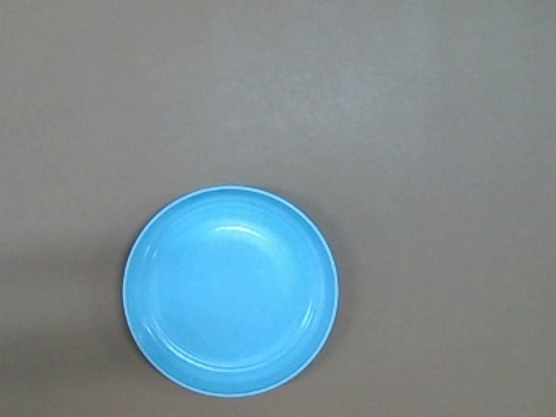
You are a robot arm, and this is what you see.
> Depth estimate for the surface at (378, 156), please.
about 22.5 inches
> Determine the distance from the surface at (391, 97) to the bare round dish at pixel (231, 291).
about 9.0 inches
> distance from camera to the bare round dish at pixel (231, 291)?
about 22.3 inches
> the depth at the surface at (391, 97)?
about 22.3 inches
> Tell me the distance from the viewpoint to the surface at (335, 339).
about 22.9 inches
> Find the depth of the surface at (484, 336).
about 23.4 inches
